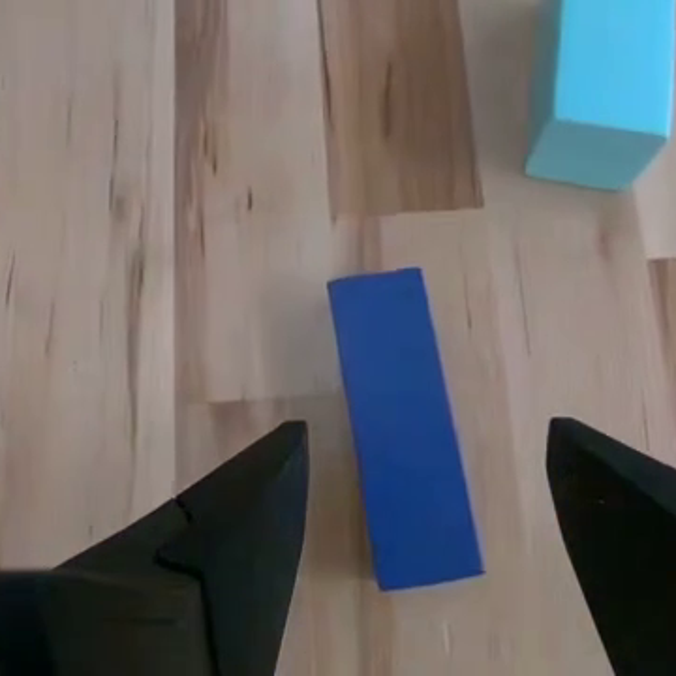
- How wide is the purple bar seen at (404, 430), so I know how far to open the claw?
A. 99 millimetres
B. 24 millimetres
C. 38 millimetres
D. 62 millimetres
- B
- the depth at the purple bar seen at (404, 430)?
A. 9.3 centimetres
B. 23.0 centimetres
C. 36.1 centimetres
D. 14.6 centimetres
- D
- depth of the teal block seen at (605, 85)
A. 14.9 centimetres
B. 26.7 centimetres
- A
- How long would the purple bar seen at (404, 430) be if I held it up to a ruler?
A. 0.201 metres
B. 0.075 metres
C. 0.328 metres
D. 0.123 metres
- B
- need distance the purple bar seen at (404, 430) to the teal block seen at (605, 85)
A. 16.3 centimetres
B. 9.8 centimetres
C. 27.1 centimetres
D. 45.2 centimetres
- B
